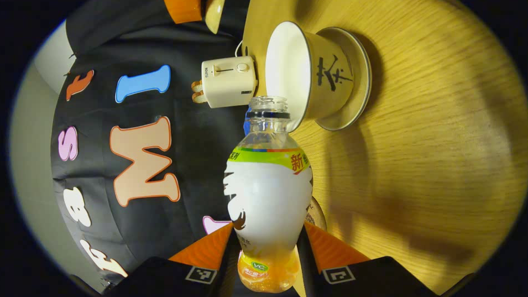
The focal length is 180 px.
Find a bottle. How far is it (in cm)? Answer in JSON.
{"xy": [268, 170], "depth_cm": 9.1}
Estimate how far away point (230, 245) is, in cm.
9.7
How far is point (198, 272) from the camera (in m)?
0.061
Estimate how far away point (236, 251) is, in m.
0.103
